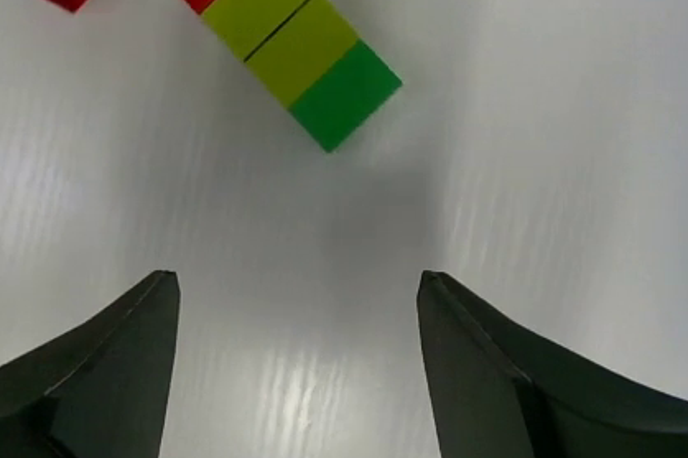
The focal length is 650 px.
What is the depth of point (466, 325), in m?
0.114
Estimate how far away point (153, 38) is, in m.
0.227
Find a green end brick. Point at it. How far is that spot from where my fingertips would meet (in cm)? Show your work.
Where the fingertips would meet: pixel (296, 295), depth: about 14.9 cm
Green end brick: pixel (359, 81), depth: about 19.8 cm
Ahead = object depth - fingertip depth = 19.8 - 14.9 = 4.9 cm
Right of the fingertips: about 1.8 cm
Down from the fingertips: about -5.8 cm
Distance = sqrt(ahead^2 + right^2 + down^2) = sqrt(4.9^2 + 1.8^2 + (-5.8)^2) = 7.8 cm
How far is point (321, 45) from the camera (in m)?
0.197
